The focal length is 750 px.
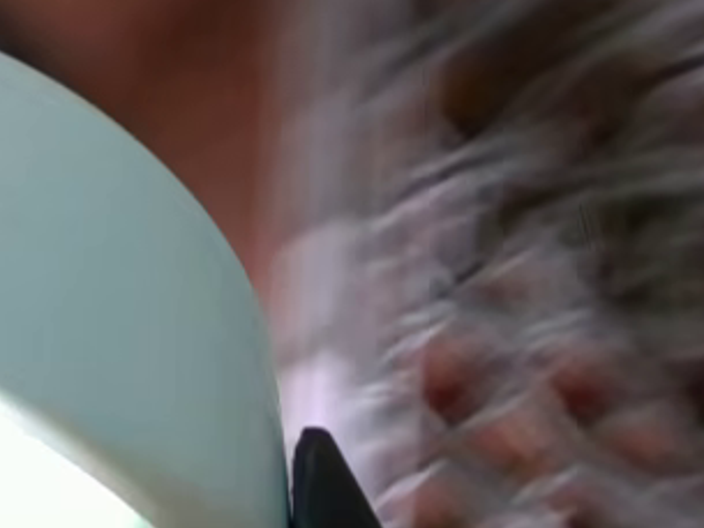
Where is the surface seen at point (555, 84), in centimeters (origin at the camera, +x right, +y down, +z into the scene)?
(8.2, -7.4, 31.3)

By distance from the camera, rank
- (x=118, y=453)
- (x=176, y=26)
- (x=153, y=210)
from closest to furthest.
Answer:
1. (x=118, y=453)
2. (x=153, y=210)
3. (x=176, y=26)

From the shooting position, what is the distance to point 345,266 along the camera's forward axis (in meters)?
0.293

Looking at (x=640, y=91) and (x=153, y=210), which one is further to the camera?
(x=640, y=91)

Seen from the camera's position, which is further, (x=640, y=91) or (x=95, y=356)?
(x=640, y=91)

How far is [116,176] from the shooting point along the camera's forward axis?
0.086 metres

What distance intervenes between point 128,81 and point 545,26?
171mm

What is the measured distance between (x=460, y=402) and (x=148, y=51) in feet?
0.604

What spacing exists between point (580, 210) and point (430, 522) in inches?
5.40

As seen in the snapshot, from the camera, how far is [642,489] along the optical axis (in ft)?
1.041

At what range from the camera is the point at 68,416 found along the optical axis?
0.063 m

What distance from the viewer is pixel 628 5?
0.319 m

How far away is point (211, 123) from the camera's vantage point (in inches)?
11.30

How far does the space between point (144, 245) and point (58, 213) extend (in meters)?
0.011

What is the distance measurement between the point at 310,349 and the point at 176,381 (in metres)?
0.215

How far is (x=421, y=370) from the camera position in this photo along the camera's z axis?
0.981 ft

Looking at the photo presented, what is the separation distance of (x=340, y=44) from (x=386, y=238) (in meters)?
0.079

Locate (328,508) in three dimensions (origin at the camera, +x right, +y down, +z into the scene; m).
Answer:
(-0.003, 0.025, 0.078)

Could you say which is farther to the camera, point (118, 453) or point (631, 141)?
point (631, 141)

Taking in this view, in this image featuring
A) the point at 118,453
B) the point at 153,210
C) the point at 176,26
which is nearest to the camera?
the point at 118,453

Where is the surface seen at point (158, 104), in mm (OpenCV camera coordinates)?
(-76, -62, 284)

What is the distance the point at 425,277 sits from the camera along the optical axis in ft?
0.983

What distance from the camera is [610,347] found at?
315 mm
